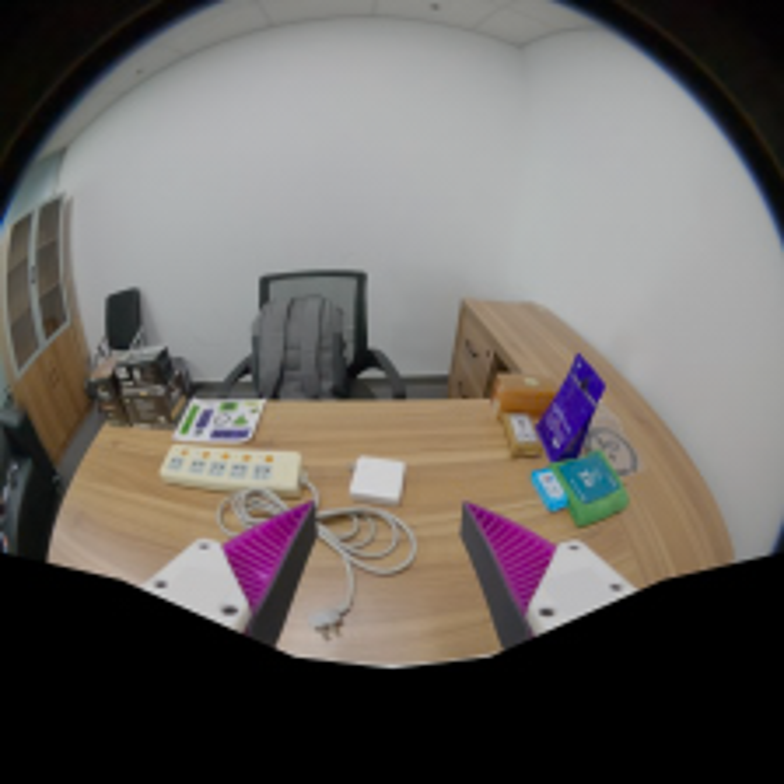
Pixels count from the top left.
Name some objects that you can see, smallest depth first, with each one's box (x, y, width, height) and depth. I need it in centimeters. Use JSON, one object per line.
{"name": "white power strip", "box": [161, 444, 140, 53], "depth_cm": 42.9}
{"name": "green box", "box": [550, 452, 80, 76], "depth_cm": 43.6}
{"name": "brown cardboard box", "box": [116, 346, 59, 46], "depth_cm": 44.4}
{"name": "white square box", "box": [350, 455, 56, 49], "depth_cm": 46.1}
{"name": "blue small box", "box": [532, 469, 35, 42], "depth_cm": 46.4}
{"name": "brown cardboard box", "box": [122, 374, 67, 56], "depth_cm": 49.3}
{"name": "brown cardboard box", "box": [500, 413, 42, 45], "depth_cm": 56.5}
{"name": "brown cardboard box", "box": [490, 374, 70, 46], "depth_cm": 60.7}
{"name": "gray backpack", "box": [252, 294, 98, 105], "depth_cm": 97.1}
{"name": "black office chair", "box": [220, 270, 186, 129], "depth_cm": 108.5}
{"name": "wooden cabinet", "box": [448, 304, 60, 95], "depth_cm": 118.7}

